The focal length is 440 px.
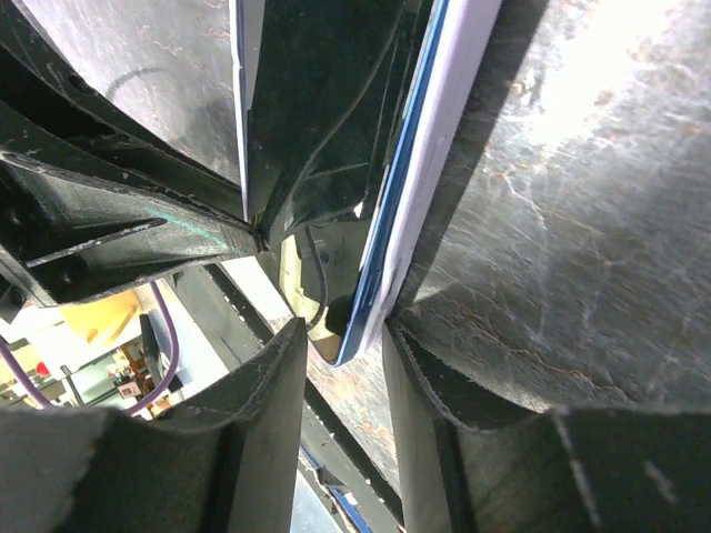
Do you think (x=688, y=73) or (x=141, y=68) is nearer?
(x=688, y=73)

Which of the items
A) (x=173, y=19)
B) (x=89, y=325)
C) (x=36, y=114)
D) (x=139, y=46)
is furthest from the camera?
(x=89, y=325)

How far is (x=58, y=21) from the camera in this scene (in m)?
0.323

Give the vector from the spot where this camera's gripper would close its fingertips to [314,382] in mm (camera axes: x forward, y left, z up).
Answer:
(91, 19, -43)

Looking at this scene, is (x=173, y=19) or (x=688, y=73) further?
(x=173, y=19)

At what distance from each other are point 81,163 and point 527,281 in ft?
0.449

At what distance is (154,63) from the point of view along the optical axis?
21.2 cm

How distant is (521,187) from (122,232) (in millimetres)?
136

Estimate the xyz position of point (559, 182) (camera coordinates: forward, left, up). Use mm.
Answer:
(82, -39, 16)

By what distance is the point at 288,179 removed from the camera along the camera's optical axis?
136 millimetres

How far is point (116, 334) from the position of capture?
682mm

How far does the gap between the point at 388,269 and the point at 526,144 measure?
0.159 ft

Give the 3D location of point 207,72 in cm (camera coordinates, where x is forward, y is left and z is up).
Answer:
(17.2, 5.8, 7.8)

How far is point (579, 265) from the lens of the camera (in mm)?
86

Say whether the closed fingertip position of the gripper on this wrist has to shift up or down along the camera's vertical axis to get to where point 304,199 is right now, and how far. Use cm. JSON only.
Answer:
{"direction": "up", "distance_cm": 4.2}

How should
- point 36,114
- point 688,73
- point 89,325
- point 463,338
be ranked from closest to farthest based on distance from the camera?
point 688,73 → point 463,338 → point 36,114 → point 89,325

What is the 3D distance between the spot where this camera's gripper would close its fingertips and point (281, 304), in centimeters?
8.2

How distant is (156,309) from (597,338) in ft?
2.042

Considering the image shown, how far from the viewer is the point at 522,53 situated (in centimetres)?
7.6

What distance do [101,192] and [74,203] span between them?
0.038 feet

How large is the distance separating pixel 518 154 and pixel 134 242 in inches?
5.53

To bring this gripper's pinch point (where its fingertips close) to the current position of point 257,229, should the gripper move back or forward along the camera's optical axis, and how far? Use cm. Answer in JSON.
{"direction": "forward", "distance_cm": 2.0}

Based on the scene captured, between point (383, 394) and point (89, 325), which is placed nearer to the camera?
point (383, 394)

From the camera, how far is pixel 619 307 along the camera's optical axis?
8.3 centimetres

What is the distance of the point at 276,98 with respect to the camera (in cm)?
12.3

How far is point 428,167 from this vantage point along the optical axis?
0.308ft

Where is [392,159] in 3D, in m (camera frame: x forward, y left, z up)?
(0.097, -0.009, 0.024)
